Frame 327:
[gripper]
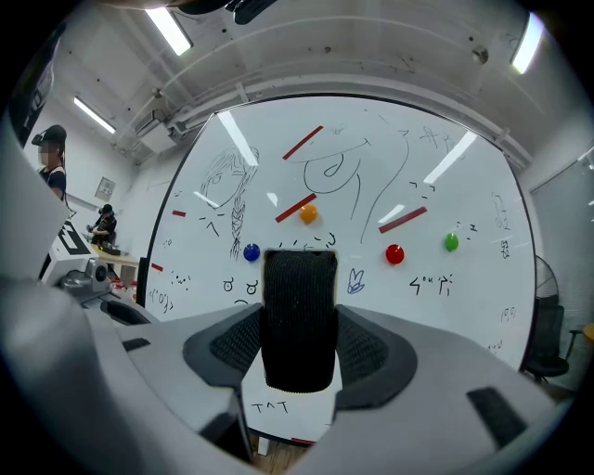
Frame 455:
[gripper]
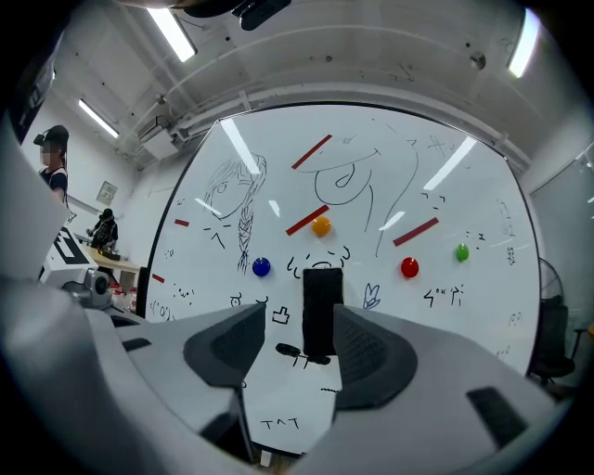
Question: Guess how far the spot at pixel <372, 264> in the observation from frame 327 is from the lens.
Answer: 0.194 meters.

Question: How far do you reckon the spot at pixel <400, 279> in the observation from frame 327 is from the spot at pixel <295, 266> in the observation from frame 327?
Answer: 0.188 meters.

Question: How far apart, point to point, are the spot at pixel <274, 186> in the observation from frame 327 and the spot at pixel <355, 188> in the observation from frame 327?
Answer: 0.150 meters.

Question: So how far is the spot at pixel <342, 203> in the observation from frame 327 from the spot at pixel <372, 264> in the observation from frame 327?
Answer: 0.109 meters.

